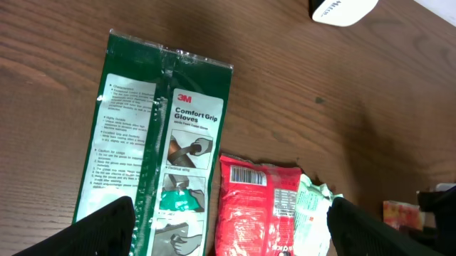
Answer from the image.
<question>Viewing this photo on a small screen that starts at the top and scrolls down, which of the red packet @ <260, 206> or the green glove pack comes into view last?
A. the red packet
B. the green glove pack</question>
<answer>A</answer>
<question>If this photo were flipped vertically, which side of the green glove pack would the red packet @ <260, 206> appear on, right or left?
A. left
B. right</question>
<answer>B</answer>
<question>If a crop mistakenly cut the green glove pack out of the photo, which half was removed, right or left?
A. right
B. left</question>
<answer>B</answer>
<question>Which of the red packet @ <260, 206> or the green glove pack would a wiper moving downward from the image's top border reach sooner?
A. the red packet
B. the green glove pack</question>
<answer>B</answer>
